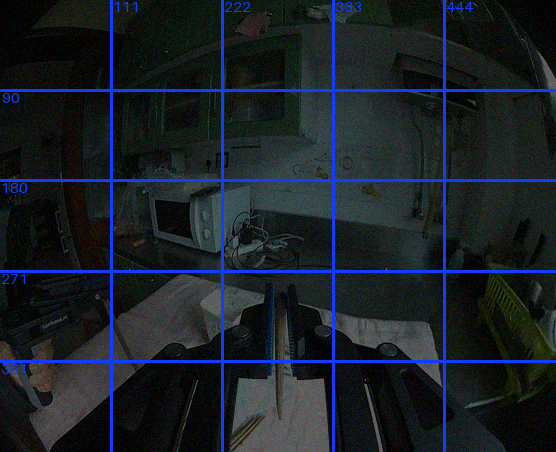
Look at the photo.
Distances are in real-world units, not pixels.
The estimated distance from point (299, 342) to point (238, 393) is 34.7 centimetres.
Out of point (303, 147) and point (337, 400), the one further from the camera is point (303, 147).
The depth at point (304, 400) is 29.5 centimetres.
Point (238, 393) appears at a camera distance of 30.4 centimetres.
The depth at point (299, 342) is 7.0 centimetres.
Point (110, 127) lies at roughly 92.4 centimetres from the camera.
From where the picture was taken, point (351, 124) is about 83.2 centimetres away.
